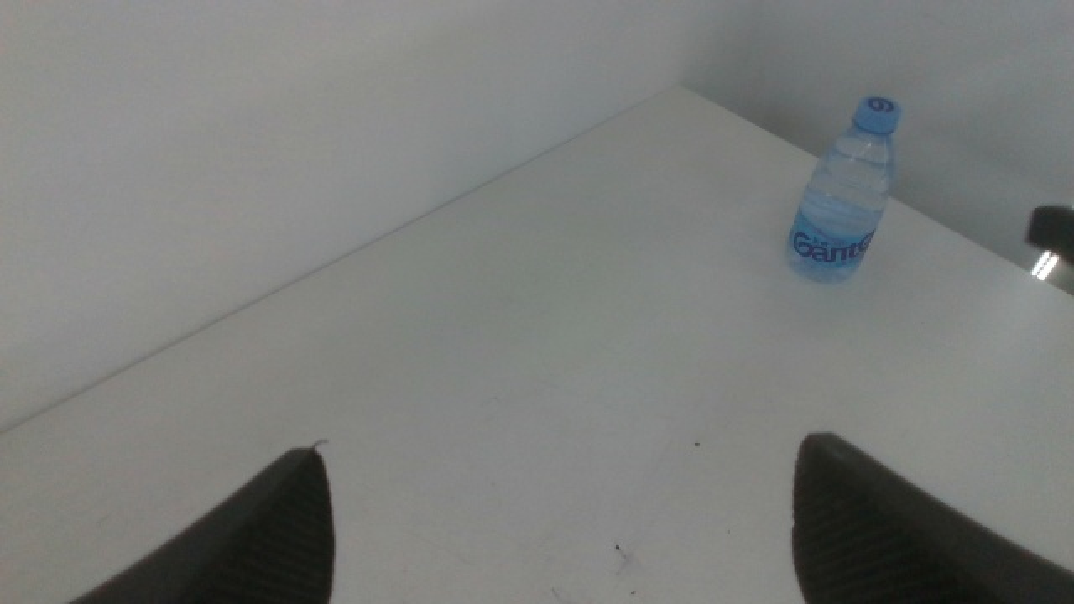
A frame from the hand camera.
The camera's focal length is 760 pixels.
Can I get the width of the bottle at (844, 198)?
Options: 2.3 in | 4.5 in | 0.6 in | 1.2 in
2.3 in
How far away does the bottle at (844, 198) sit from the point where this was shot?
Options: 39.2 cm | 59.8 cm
59.8 cm
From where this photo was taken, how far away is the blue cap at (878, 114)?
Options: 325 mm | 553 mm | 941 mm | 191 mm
553 mm
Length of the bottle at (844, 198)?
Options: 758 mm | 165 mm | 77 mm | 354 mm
165 mm
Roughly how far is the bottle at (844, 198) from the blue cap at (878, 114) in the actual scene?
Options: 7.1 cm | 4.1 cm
7.1 cm
